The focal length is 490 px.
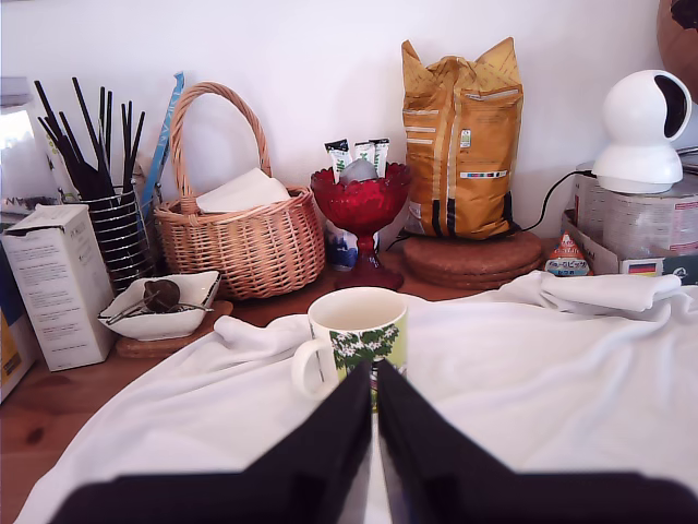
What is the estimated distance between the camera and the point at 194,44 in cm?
72.5

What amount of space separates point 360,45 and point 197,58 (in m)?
0.24

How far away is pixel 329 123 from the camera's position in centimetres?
76.4

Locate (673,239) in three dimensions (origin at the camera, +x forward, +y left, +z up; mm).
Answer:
(546, -353, 22)

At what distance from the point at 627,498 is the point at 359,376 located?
72 mm

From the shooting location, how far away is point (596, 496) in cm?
5.3

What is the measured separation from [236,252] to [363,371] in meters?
0.54

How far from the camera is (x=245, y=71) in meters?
0.74

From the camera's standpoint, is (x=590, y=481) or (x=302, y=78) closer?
(x=590, y=481)

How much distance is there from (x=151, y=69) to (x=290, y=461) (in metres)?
0.78

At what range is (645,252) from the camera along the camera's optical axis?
55.7 cm

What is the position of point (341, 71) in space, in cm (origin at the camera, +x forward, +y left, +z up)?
(73.8, 1.6, 28.1)

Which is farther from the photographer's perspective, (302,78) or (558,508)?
(302,78)

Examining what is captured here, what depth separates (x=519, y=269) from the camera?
643 mm

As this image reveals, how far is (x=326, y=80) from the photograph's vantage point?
74.2 centimetres

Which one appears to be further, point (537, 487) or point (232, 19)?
point (232, 19)

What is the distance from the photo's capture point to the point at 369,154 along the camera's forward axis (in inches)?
26.42
